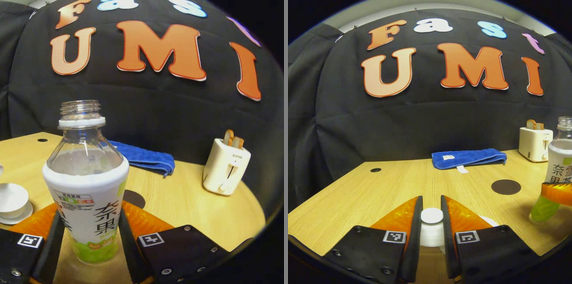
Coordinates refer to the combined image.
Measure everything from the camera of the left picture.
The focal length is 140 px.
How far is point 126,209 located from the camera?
4.92 inches

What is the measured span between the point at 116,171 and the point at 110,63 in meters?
0.606

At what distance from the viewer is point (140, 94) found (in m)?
0.547

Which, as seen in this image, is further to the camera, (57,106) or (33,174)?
(57,106)

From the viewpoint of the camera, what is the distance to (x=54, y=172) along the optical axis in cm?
7.0

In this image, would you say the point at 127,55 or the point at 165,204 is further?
the point at 127,55

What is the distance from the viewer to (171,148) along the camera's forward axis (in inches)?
23.92

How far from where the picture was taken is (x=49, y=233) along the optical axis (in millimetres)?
66

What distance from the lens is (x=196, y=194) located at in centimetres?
38.4

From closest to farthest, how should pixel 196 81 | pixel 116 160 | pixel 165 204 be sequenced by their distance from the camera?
pixel 116 160
pixel 165 204
pixel 196 81

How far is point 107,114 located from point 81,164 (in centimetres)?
55.6

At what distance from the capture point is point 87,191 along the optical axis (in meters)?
0.071

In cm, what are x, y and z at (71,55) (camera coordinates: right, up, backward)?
(-30.1, 51.0, -52.1)

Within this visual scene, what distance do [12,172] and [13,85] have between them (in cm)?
78.4

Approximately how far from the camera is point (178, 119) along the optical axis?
562mm

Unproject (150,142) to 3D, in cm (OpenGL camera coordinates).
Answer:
(3.6, -0.3, -61.2)

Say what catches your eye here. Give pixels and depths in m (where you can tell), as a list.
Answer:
- uncapped water bottle [87, 185]
- open teacup [6, 198]: 0.139 m
